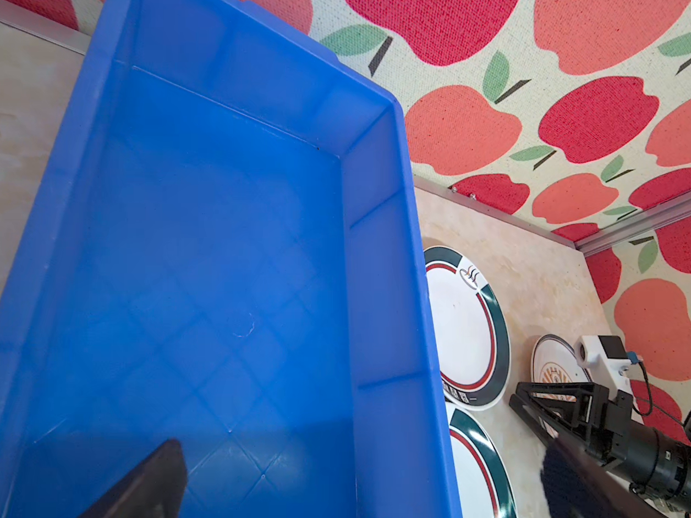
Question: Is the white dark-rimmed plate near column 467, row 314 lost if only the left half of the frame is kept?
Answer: yes

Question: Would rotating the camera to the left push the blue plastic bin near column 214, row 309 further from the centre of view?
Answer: no

